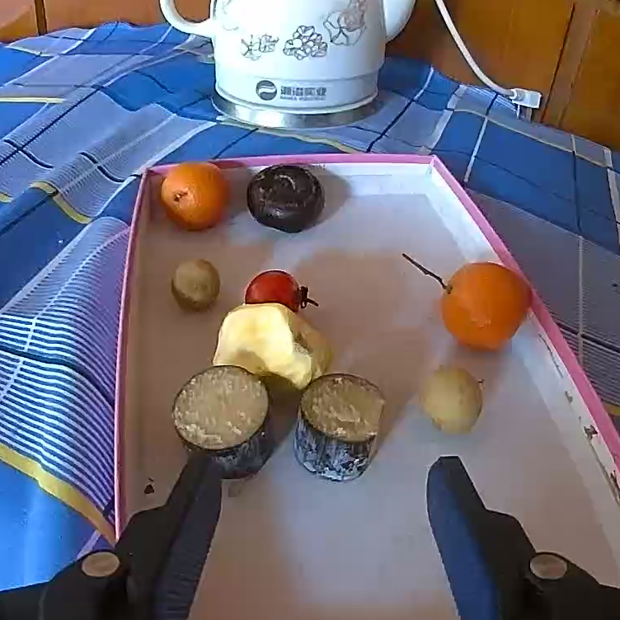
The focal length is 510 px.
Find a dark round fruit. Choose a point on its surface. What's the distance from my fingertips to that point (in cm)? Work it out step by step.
Where the fingertips would meet: pixel (320, 465), depth ≈ 13.1 cm
Dark round fruit: pixel (285, 198), depth ≈ 27.9 cm
Ahead = object depth - fingertip depth = 27.9 - 13.1 = 14.8 cm
Right of the fingertips ≈ -2.0 cm
Down from the fingertips ≈ -11.1 cm
Straight-line distance = sqrt(ahead^2 + right^2 + down^2) = sqrt(14.8^2 + (-2.0)^2 + (-11.1)^2) = 18.6 cm
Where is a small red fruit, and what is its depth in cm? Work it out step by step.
Location: (274, 288)
Edges: (249, 284), (308, 294)
Apparent span = sqrt((308 - 249)^2 + (294 - 284)^2) = 60 px
Actual span ≈ 2.8 cm
Distance from the camera = focal length * actual span / apparent span = 510 * 2.8 / 60 = 23.8 cm
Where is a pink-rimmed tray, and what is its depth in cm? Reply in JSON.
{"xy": [491, 246], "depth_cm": 26.0}
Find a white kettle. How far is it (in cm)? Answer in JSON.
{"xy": [298, 15], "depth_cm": 32.7}
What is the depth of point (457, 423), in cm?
19.6
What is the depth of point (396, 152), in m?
0.376
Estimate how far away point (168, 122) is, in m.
0.382
